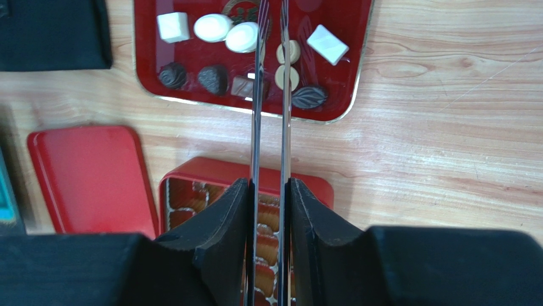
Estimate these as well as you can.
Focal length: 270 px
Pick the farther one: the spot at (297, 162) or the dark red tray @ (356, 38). the spot at (297, 162)
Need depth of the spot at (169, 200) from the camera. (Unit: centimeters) Around 30.1 centimeters.
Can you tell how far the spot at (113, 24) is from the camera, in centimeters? Roughly 31.6 centimeters.
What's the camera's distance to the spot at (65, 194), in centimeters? Close to 41.0 centimeters.
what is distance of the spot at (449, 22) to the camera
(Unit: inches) I'd say 9.4 inches.
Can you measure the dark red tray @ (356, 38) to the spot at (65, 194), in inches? Estimated: 17.8 inches.
